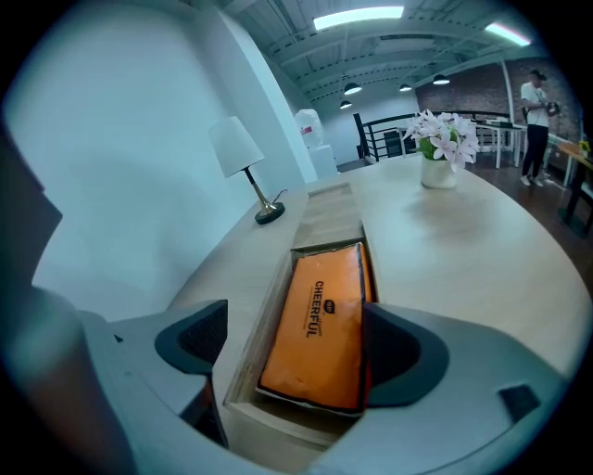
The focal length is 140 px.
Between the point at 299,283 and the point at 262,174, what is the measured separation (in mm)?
1060

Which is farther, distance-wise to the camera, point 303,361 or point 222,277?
point 222,277

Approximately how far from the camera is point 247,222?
645 mm

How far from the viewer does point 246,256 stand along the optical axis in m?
0.40

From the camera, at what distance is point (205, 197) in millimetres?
564

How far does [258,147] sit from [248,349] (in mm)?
1174

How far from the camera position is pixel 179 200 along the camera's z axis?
17.71 inches

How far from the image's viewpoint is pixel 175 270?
40.7cm

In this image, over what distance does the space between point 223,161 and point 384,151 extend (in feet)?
13.86

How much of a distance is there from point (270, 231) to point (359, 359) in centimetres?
42.7

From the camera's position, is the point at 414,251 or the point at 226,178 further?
the point at 226,178

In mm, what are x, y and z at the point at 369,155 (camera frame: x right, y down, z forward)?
(2039, -2182, 3248)

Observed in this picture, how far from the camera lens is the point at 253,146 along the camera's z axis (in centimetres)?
41.9

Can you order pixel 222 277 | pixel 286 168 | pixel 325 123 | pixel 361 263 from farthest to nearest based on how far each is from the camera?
pixel 325 123, pixel 286 168, pixel 222 277, pixel 361 263

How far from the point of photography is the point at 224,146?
1.269 ft

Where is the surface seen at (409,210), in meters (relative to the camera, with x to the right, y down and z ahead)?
(0.266, -0.058, 0.269)

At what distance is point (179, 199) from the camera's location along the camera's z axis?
450 millimetres

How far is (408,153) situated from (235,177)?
11.404 feet

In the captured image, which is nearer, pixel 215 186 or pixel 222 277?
pixel 222 277

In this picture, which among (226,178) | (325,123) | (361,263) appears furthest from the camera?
(325,123)

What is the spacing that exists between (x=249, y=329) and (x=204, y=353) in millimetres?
193

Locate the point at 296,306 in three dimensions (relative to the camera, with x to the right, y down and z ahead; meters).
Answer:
(0.001, 0.069, 0.126)

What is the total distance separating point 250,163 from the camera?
430mm
